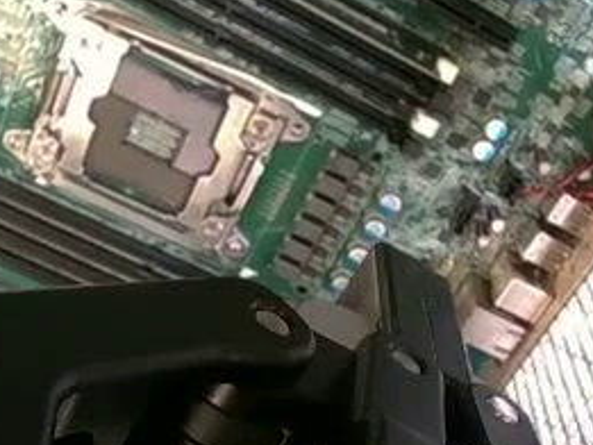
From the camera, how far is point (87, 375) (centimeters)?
8.6 centimeters

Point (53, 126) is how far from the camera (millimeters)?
353 millimeters

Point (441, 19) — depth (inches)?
12.8 inches

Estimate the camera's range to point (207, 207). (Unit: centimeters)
36.1 centimeters

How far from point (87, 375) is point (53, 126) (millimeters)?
281 millimeters

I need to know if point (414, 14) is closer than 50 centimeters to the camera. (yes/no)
Yes

